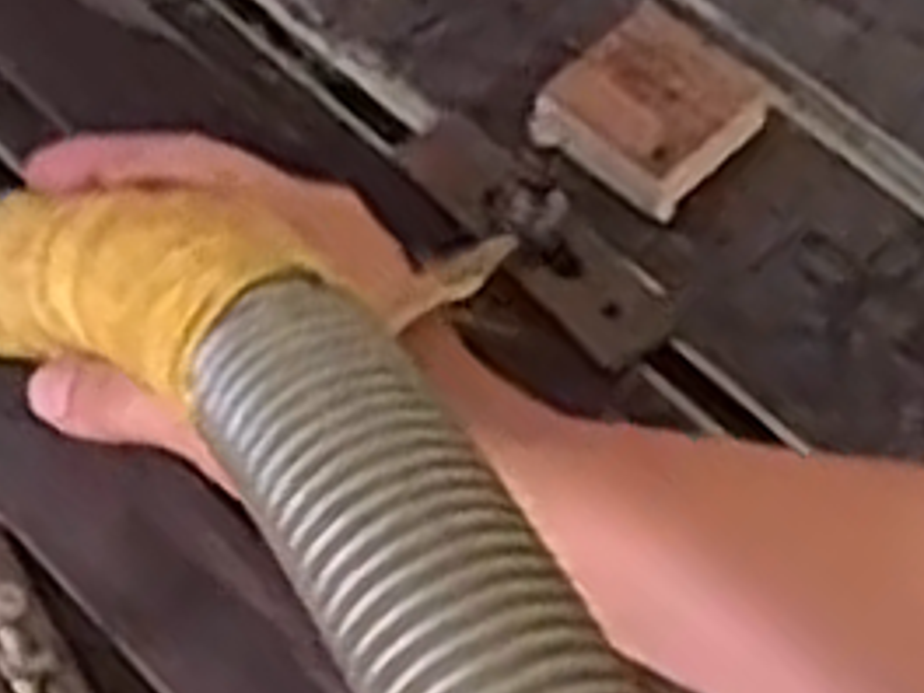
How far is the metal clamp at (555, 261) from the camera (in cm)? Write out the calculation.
Edge pixels: (426, 128), (654, 351)
Actual size: about 9.3 cm
Apparent size = sqrt((654 - 426)^2 + (351 - 128)^2) = 319 px
Focal length: about 2240 px
Distance from the camera = focal length * actual size / apparent size = 2240 * 9.3 / 319 = 65.3 cm
